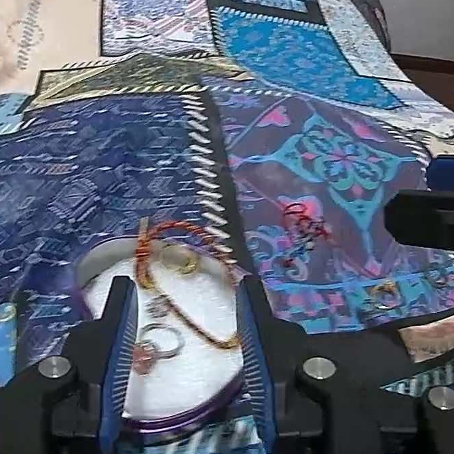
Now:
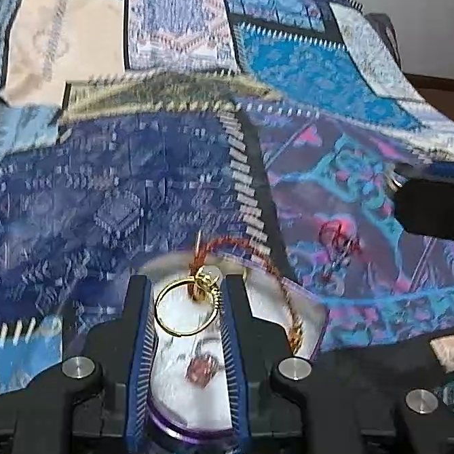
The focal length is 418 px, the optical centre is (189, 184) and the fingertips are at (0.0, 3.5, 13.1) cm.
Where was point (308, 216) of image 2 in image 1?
[271, 199]
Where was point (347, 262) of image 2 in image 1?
[311, 246]
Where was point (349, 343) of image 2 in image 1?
[310, 330]
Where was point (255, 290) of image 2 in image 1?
[205, 277]
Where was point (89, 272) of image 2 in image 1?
[42, 258]
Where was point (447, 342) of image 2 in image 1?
[418, 330]
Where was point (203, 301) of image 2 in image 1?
[151, 287]
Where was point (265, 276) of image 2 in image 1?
[212, 261]
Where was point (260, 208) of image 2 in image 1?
[221, 192]
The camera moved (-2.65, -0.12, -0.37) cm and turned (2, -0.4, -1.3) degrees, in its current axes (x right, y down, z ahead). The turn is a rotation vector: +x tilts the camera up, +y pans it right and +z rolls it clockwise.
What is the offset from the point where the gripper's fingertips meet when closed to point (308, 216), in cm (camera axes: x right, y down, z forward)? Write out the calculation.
Match in image 1: (271, 199)
Lens distortion: too large to triangulate
Estimated depth ≈ 28.6 cm
Right of the camera ≈ 8.4 cm
Down from the camera ≈ 2.3 cm
From the fingertips = (right, down, depth) - fingertips = (8.4, 2.3, 28.6) - (0.0, 3.5, 13.1) = (8.4, -1.2, 15.5) cm
Would closing now pinch that exact spot? no
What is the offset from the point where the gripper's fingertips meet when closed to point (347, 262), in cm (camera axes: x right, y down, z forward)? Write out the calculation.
Match in image 1: (311, 246)
Lens distortion: too large to triangulate
Estimated depth ≈ 26.6 cm
Right of the camera ≈ 10.7 cm
Down from the camera ≈ 5.3 cm
From the fingertips = (right, down, depth) - fingertips = (10.7, 5.3, 26.6) - (0.0, 3.5, 13.1) = (10.7, 1.8, 13.5) cm
Would closing now pinch that exact spot? no
